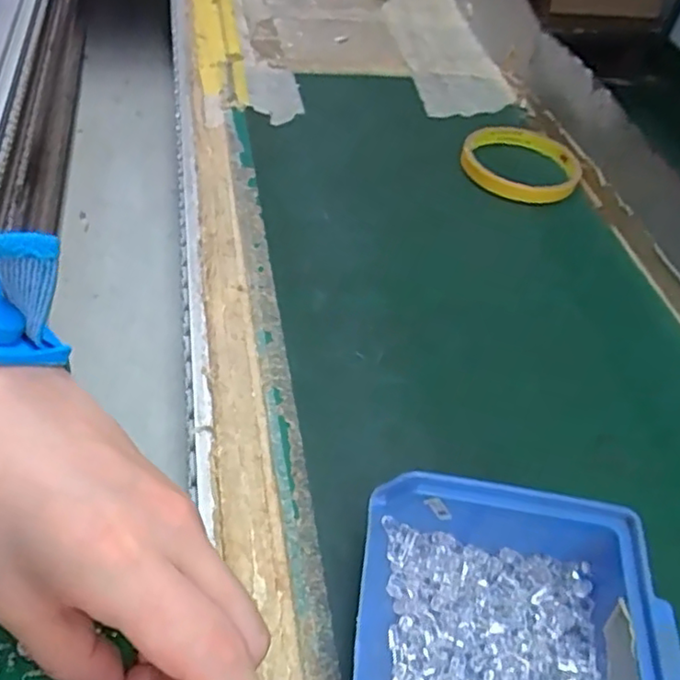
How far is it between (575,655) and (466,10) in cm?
66.3

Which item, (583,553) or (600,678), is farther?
(583,553)

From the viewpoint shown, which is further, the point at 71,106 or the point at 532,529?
the point at 71,106

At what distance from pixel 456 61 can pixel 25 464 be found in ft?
1.798

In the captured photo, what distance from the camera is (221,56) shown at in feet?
1.844

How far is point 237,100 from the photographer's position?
0.510 m

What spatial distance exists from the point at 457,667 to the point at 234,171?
13.44 inches

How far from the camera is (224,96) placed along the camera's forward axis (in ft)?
1.683

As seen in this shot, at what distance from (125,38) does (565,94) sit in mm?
604

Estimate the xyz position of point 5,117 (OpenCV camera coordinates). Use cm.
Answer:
(-25.2, -16.5, 48.5)

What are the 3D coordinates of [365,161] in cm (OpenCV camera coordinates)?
(1.7, -12.7, 47.4)

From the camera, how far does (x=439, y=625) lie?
22.3cm

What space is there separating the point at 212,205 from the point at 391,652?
29.6 cm

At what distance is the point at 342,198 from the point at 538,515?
270 millimetres

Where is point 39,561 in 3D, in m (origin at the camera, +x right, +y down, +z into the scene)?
(-0.083, 0.062, 0.166)

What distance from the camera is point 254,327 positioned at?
0.334 meters

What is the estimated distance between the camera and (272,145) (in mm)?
481

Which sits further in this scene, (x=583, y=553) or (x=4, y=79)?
(x=4, y=79)

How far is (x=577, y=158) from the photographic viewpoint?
481 millimetres

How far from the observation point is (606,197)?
44.9 centimetres

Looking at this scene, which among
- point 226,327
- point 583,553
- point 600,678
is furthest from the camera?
point 226,327

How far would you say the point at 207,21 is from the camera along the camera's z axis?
62.6 cm

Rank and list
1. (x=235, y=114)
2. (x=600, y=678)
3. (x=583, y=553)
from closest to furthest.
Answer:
(x=600, y=678)
(x=583, y=553)
(x=235, y=114)
